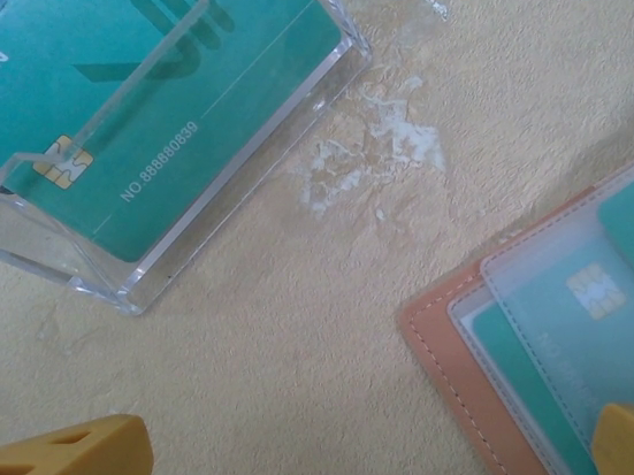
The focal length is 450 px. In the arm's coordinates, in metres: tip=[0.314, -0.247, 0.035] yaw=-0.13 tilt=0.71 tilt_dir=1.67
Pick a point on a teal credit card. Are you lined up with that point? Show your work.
Teal credit card: pixel (219, 92)
Where the gripper would land, going straight down: (381, 420)
Offset right in the picture ≈ -0.038 m
Offset up in the picture ≈ 0.081 m
Picture right, in the arm's axes = (cos(yaw), sin(yaw)) = (cos(-0.13), sin(-0.13)) = (0.992, -0.130)
Picture up, in the arm's axes = (-sin(yaw), cos(yaw)) = (0.130, 0.992)
Move = offset right * picture right + offset up * picture up = -0.038 * (0.992, -0.130) + 0.081 * (0.130, 0.992) = (-0.027, 0.085) m
Goal = tip + move = (0.314, -0.247) + (-0.027, 0.085) = (0.287, -0.162) m
Length of the move = sqrt((-0.027)^2 + 0.085^2) = 0.089 m
Lined up (within 0.02 m)? 0.089 >= 0.02, so no
